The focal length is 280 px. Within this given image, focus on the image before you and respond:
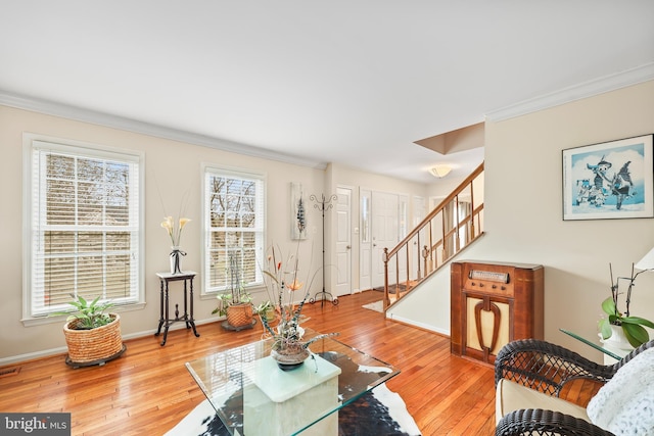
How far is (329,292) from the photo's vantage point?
5148 mm

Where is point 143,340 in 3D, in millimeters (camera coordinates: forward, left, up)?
(3289, 2128, -1422)

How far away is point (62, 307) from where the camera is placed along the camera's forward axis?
9.61 ft

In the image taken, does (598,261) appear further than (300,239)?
No

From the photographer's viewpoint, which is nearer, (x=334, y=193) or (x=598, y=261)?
(x=598, y=261)

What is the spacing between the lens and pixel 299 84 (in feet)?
8.08

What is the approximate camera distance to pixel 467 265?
2883mm

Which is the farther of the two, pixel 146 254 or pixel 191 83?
pixel 146 254

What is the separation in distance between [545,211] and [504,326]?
1.16 meters

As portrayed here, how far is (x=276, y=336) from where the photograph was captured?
1746 millimetres

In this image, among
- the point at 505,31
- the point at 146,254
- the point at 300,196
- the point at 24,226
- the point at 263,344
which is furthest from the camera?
the point at 300,196

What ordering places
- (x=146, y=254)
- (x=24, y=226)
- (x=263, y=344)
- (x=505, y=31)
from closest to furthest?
(x=505, y=31) < (x=263, y=344) < (x=24, y=226) < (x=146, y=254)

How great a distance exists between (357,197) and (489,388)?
392 centimetres

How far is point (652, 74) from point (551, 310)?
2.09m

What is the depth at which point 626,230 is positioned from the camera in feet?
7.64

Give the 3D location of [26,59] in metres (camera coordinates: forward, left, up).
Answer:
(2.10, 2.23, 1.17)

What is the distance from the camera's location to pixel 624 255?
2.33 meters

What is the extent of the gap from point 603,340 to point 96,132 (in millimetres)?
4978

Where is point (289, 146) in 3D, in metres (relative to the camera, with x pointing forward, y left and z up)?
(4.21, 0.55, 1.06)

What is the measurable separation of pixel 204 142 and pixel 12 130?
177 centimetres

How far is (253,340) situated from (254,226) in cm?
174

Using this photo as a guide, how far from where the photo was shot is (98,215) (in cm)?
314

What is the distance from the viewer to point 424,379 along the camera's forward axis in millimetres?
2439
